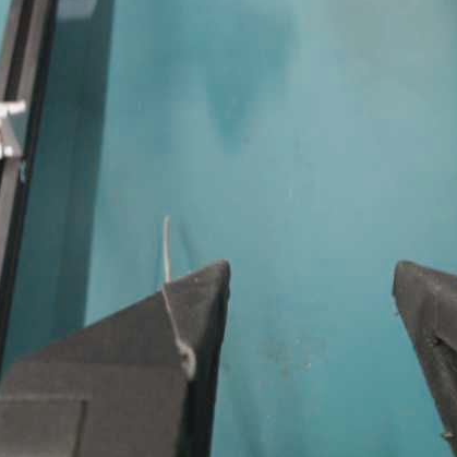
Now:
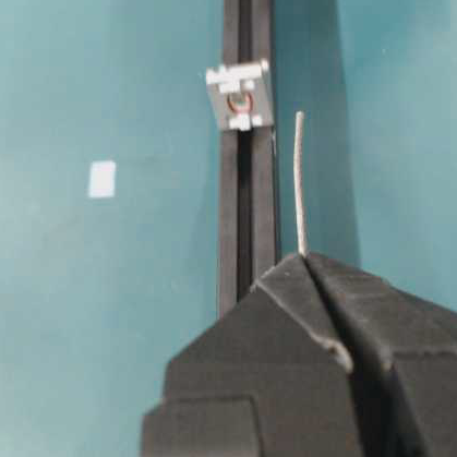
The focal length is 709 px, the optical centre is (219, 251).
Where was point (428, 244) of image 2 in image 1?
[142, 266]
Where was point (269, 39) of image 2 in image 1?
[33, 85]
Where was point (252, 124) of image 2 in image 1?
[4, 154]
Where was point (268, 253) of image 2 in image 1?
out of view
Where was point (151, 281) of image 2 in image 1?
out of view
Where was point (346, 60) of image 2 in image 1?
[107, 109]
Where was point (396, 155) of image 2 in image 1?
[132, 192]
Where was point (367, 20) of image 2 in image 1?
[130, 78]
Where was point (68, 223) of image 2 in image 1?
out of view
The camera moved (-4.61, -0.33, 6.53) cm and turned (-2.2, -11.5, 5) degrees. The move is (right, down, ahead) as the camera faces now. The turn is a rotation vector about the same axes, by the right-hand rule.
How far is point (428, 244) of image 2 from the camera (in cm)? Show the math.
Match in image 1: (142, 266)
Lens distortion: small
Corrected for the turn = (142, 266) rotated by (2.2, 11.5, -5) degrees = (285, 239)
Disparity in x = 285 - 428 = -143 px
Pixels from centre = 285 - 219 = 66 px
Depth = (focal length * move right - pixels from centre * move ahead) / disparity = (709 * (-4.61) - 66 * 6.53) / (-143) = (-3268.49 - 430.98) / (-143) = -3699.47 / (-143) = 25.9 cm
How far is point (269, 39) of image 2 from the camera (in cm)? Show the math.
Match in image 1: (33, 85)
Lens distortion: small
Corrected for the turn = (33, 85) rotated by (2.2, 11.5, -5) degrees = (164, 72)
Disparity in x = 164 - 269 = -105 px
Pixels from centre = 164 - 219 = -55 px
Depth = (focal length * move right - pixels from centre * move ahead) / disparity = (709 * (-4.61) - (-55) * 6.53) / (-105) = (-3268.49 - (-359.15)) / (-105) = -2909.34 / (-105) = 27.7 cm
